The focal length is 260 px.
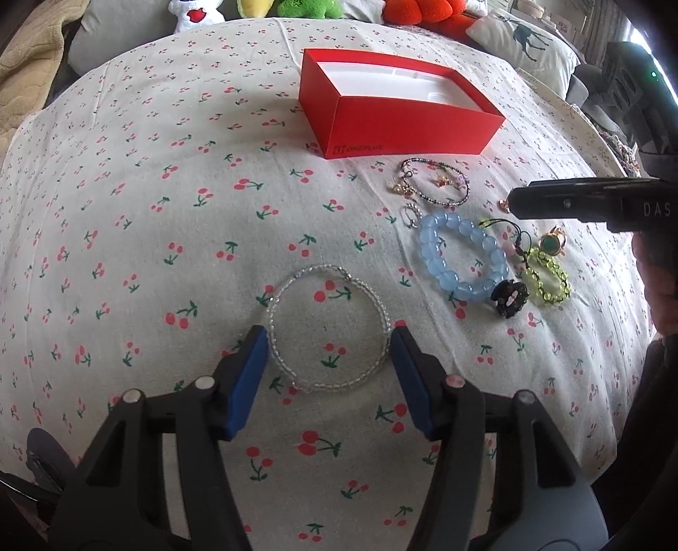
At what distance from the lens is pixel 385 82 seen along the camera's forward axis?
0.19 metres

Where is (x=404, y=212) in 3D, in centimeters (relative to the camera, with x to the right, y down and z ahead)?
(5.0, -3.6, 16.4)

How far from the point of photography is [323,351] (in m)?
0.12

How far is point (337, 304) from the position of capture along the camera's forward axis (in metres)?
0.13

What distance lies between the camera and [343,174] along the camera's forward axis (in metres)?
0.17

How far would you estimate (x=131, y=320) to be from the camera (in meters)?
0.11

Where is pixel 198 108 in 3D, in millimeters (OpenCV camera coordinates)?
(-126, -154, 196)

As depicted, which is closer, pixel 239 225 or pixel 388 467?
pixel 388 467

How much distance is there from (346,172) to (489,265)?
0.12 metres

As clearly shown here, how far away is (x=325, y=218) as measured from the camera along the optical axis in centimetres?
15.0

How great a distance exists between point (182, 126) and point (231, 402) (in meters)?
0.23

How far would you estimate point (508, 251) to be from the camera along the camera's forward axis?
16.3 centimetres

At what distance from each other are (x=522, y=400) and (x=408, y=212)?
0.443 ft

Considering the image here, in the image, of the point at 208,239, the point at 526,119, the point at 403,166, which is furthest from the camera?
the point at 526,119

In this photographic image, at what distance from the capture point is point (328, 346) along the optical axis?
0.12 meters

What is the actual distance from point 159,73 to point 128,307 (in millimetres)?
329

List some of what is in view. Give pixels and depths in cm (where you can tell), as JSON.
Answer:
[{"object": "clear bead bracelet", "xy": [296, 383]}, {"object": "bedspread", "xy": [169, 190], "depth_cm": 14.6}, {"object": "empty red box", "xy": [406, 123], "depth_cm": 16.8}]

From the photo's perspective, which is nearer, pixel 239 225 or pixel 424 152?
pixel 239 225
